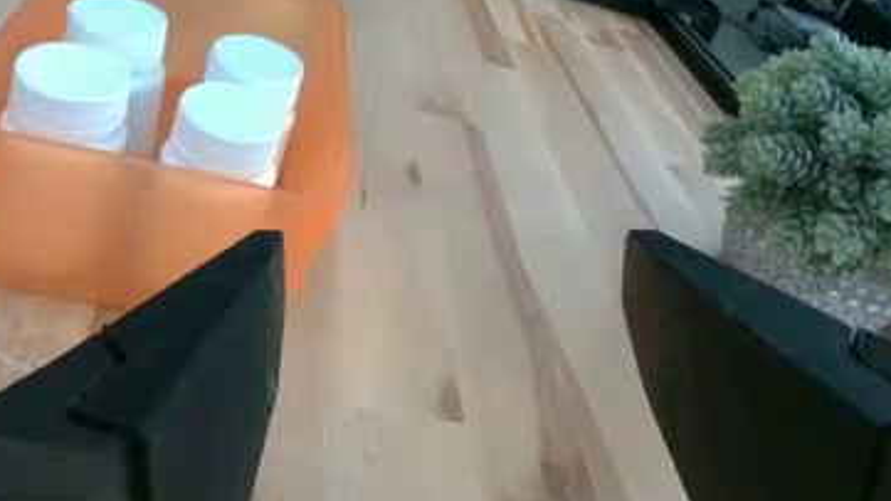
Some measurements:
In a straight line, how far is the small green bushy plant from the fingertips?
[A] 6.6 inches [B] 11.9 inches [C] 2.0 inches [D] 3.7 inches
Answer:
B
